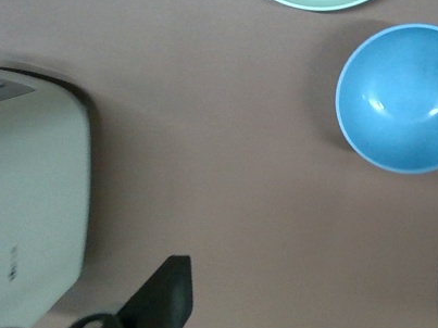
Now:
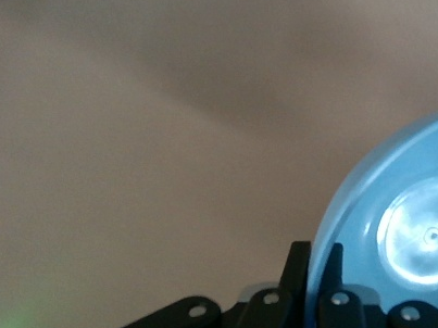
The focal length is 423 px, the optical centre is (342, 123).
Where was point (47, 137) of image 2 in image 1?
[361, 272]
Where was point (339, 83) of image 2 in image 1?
out of view
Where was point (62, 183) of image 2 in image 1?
[375, 302]
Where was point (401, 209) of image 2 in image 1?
out of view
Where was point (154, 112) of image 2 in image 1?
[434, 231]
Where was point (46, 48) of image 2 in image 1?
[354, 211]
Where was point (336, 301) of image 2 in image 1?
on the gripper
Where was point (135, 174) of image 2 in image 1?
[427, 280]
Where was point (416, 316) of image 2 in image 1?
on the gripper
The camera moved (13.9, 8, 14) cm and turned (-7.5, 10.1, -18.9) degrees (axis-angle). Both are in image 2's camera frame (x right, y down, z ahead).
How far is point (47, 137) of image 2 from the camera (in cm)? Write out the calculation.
Match in image 1: (361, 272)
Lens distortion: small
Without the rotation = (361, 272) rotated by (7.5, -10.1, 18.9) degrees = (248, 201)
Disparity in x = 248 - 47 = 201 px
Pixels from centre = 248 - 342 = -94 px
Depth = (focal length * move right - pixels from centre * move ahead) / disparity = (423 * 13.9 - (-94) * 14) / 201 = (5879.7 - (-1316)) / 201 = 7195.7 / 201 = 35.8 cm
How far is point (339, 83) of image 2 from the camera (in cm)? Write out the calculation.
Match in image 1: out of view, so can't triangulate
Depth: about 34.1 cm
